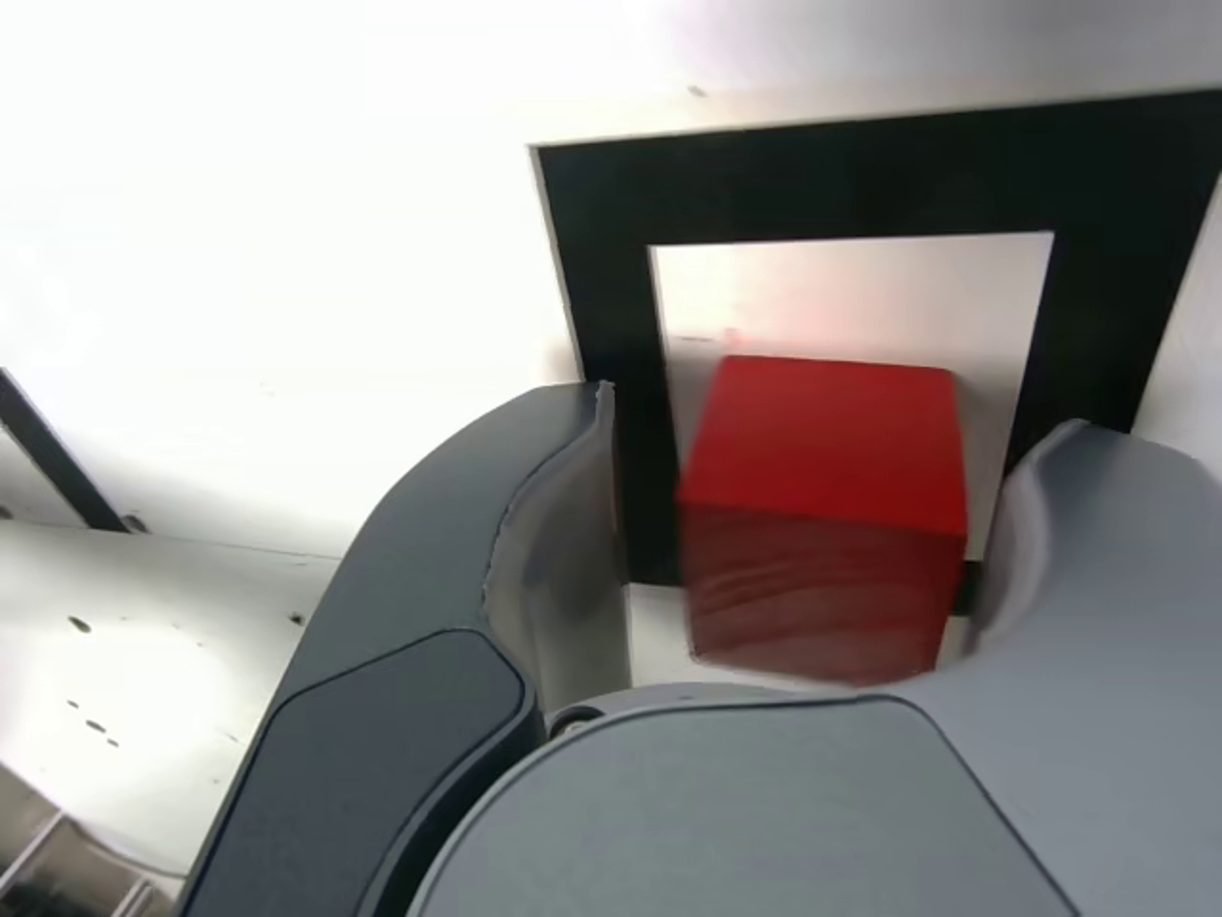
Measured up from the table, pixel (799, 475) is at 0.031 m.
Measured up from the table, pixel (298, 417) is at 0.000 m.
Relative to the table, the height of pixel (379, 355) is 0.000 m.
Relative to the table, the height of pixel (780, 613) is 0.042 m.
